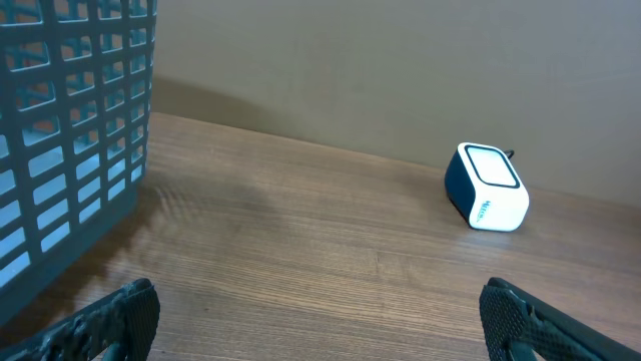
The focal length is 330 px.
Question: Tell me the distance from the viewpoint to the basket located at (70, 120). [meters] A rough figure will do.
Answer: 0.22

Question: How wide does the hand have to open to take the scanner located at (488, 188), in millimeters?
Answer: 103

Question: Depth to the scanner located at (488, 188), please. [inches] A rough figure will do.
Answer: 18

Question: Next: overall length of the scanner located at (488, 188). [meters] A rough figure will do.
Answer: 0.15

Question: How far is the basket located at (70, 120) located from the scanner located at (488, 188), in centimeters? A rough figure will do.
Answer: 47

